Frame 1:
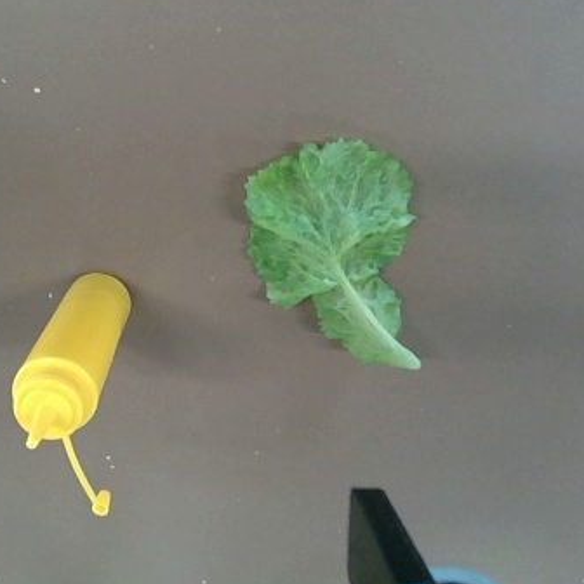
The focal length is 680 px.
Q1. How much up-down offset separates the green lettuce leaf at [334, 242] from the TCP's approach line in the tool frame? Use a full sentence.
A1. To line the gripper up with the green lettuce leaf at [334, 242] in its own frame, it must move 1.5 inches up.

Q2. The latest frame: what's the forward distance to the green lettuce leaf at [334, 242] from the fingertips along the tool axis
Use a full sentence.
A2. Ignoring sideways offset, the green lettuce leaf at [334, 242] is ahead of the fingertips along the approach axis by 11.5 inches.

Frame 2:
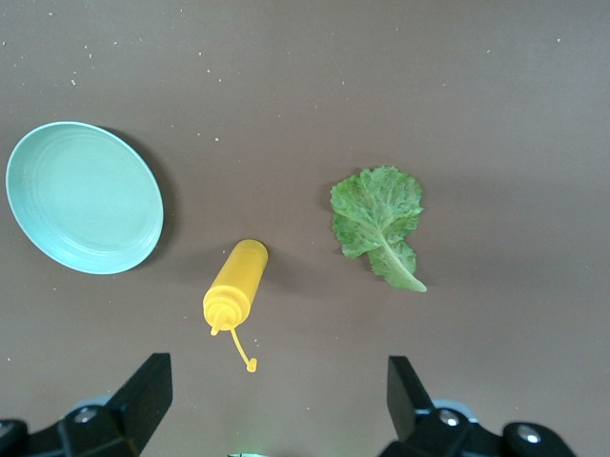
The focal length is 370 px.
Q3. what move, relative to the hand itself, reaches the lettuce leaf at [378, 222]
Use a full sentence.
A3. The arm brings its fingertips to the lettuce leaf at [378, 222] by translating the gripper 4.0 inches to the right, 1.4 inches up and 11.5 inches forward.

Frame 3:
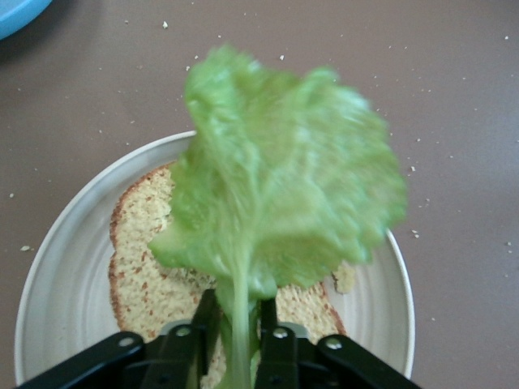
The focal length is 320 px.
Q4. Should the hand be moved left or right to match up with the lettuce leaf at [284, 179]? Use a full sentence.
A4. Measured against the claw, the lettuce leaf at [284, 179] lies right.

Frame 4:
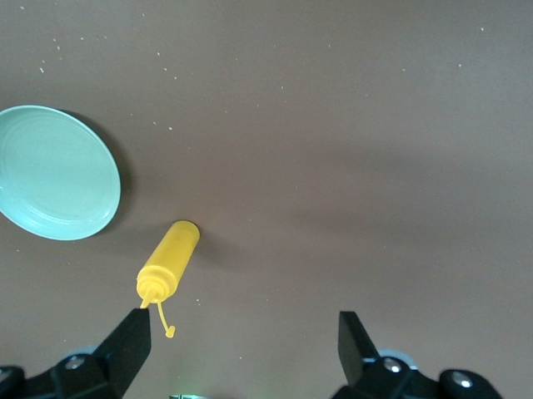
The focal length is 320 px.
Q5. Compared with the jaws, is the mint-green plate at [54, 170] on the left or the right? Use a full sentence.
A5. From the hand's current position, the mint-green plate at [54, 170] is to the left.

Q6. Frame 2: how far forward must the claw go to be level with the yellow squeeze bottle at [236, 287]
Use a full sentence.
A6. Along the gripper's pointing direction, the yellow squeeze bottle at [236, 287] lies ahead of the fingertips by 8.2 inches.

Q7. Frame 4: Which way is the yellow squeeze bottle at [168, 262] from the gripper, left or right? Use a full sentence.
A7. The side of the gripper that the yellow squeeze bottle at [168, 262] is on is the left.

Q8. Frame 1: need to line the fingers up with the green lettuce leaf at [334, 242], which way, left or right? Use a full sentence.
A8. Horizontally, the green lettuce leaf at [334, 242] is offset from the gripper to the right.

